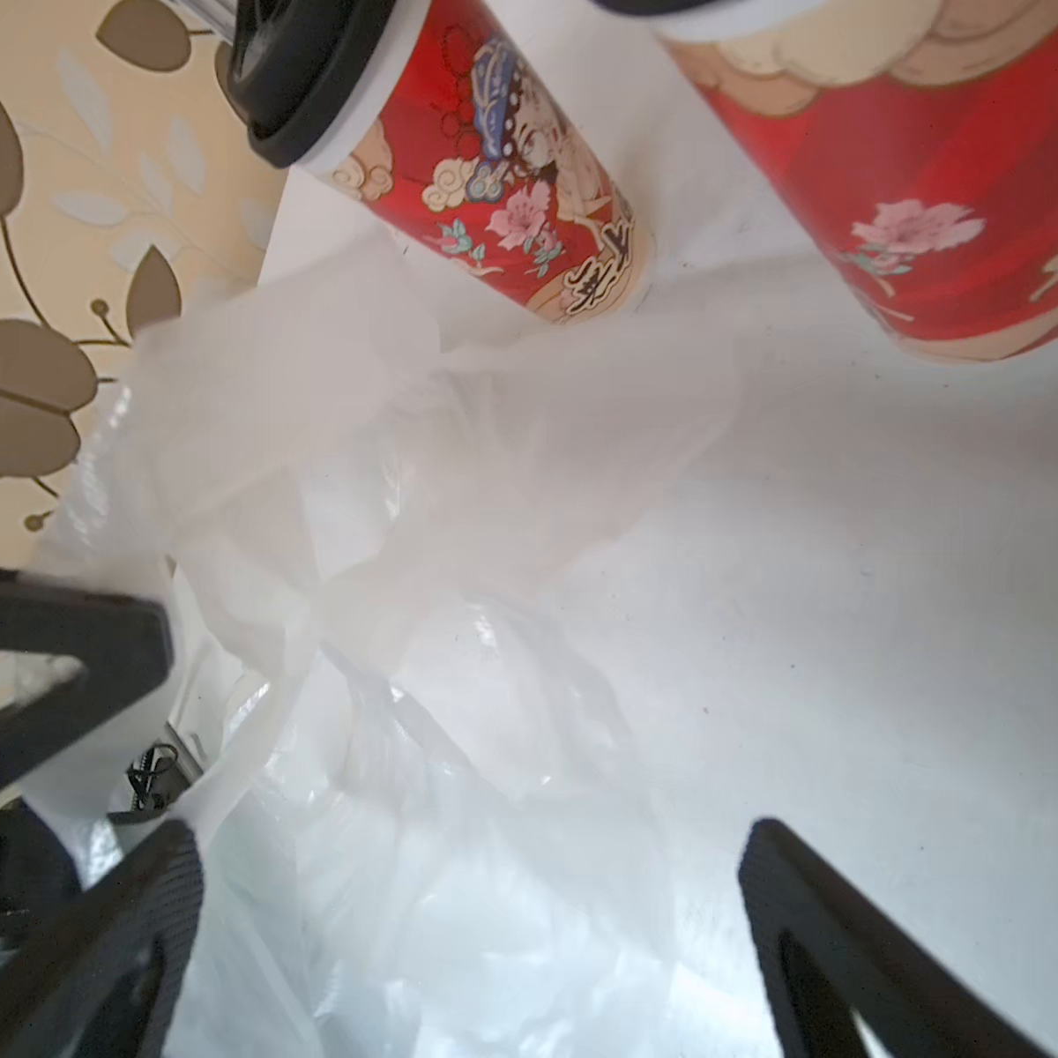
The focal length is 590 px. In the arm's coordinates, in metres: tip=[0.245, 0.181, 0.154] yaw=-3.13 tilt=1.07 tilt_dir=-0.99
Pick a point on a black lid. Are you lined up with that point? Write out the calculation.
Black lid: pixel (301, 41)
Where the gripper would land if it went straight down: (785, 811)
Offset right in the picture ≈ -0.037 m
Offset up in the picture ≈ 0.189 m
Picture right, in the arm's axes = (cos(yaw), sin(yaw)) = (cos(-3.13), sin(-3.13)) = (-1.000, -0.012)
Picture up, in the arm's axes = (-sin(yaw), cos(yaw)) = (0.012, -1.000)
Move = offset right × picture right + offset up × picture up = -0.037 × (-1.000, -0.012) + 0.189 × (0.012, -1.000) = (0.039, -0.189) m
Goal = tip + move = (0.245, 0.181) + (0.039, -0.189) = (0.284, -0.008) m
Length of the move = √(0.039² + (-0.189)²) = 0.193 m
Lined up (within 0.02 m)? 0.193 ≥ 0.02, so no
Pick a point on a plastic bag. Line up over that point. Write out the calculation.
Plastic bag: pixel (401, 736)
Where the gripper would land if it went straight down: (785, 811)
Offset right in the picture ≈ -0.192 m
Offset up in the picture ≈ 0.025 m
Picture right, in the arm's axes = (cos(yaw), sin(yaw)) = (cos(-3.13), sin(-3.13)) = (-1.000, -0.012)
Picture up, in the arm's axes = (-sin(yaw), cos(yaw)) = (0.012, -1.000)
Move = offset right × picture right + offset up × picture up = -0.192 × (-1.000, -0.012) + 0.025 × (0.012, -1.000) = (0.192, -0.023) m
Goal = tip + move = (0.245, 0.181) + (0.192, -0.023) = (0.437, 0.158) m
Length of the move = √(0.192² + (-0.023)²) = 0.193 m
Lined up before the move (within 0.02 m)? 0.193 ≥ 0.02, so no
